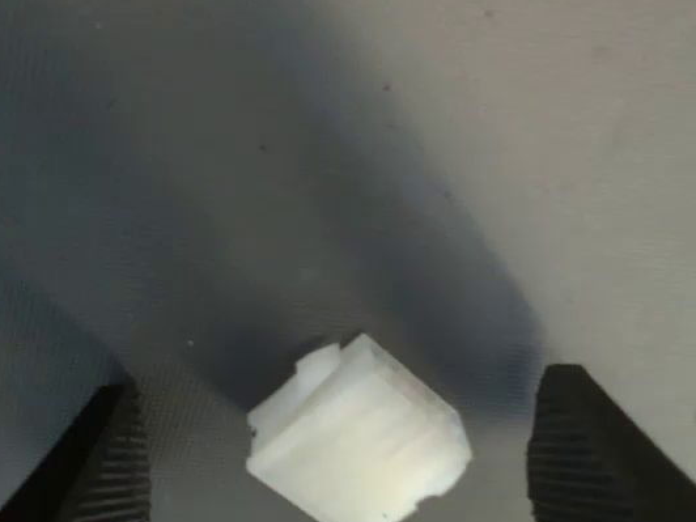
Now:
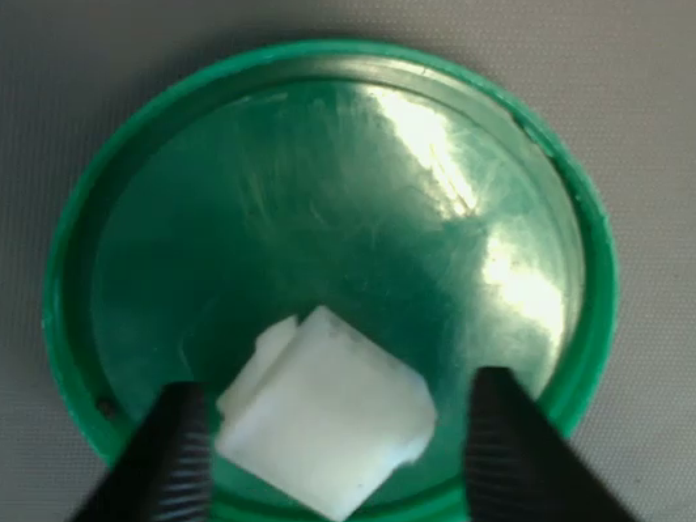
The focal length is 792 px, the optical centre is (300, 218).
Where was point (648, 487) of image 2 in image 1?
out of view
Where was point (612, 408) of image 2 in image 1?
out of view
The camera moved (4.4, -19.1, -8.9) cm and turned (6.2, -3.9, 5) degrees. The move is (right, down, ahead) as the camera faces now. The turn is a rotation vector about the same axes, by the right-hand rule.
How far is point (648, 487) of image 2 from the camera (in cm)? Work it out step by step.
Same point in image 1: out of view, so can't triangulate
Estimated depth ~ 16.0 cm
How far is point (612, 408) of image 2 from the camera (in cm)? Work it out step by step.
Same point in image 1: out of view, so can't triangulate
Estimated depth ~ 15.4 cm
